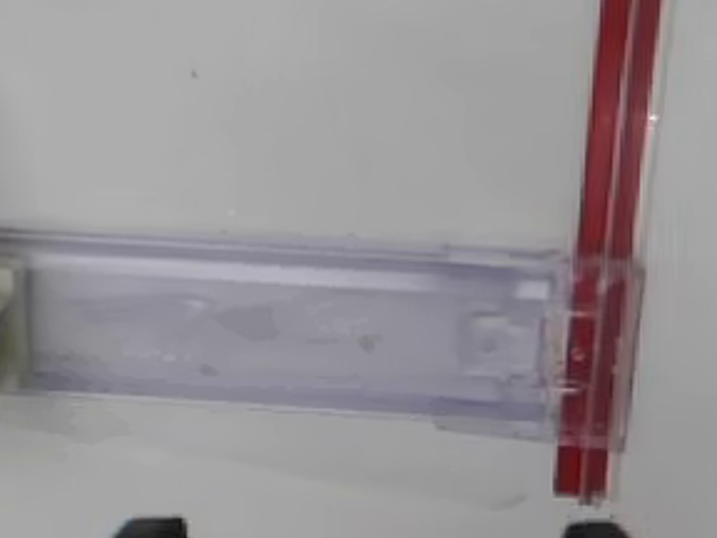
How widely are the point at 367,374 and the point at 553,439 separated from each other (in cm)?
3.9

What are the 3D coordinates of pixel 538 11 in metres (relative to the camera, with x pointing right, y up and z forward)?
(0.031, 0.044, 0.207)

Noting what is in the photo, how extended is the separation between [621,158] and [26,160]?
0.109 meters

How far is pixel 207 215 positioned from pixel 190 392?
3.8cm

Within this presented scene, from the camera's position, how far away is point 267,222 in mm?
228

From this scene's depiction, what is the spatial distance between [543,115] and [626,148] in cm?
1.6

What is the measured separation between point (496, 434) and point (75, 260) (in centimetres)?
8.9

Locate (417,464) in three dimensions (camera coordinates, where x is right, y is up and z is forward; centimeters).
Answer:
(1.2, -4.0, 24.5)

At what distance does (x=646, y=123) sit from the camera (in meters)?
0.212

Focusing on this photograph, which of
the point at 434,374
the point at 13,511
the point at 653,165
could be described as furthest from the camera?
the point at 13,511

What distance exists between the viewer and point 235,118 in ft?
0.723

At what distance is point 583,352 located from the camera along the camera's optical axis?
0.230m

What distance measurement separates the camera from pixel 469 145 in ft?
0.713

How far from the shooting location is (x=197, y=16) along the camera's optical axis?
0.214m

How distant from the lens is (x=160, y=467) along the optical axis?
0.252m

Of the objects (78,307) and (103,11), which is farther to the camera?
(78,307)

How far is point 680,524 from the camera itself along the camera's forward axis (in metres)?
0.244

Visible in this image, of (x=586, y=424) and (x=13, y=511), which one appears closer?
(x=586, y=424)

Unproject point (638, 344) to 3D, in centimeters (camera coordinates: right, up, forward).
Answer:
(5.3, -1.4, 22.9)

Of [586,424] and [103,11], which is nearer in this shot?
[103,11]

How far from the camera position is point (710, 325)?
0.226m

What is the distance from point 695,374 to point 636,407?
0.043 ft

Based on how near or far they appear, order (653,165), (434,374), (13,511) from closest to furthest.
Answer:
(653,165) → (434,374) → (13,511)
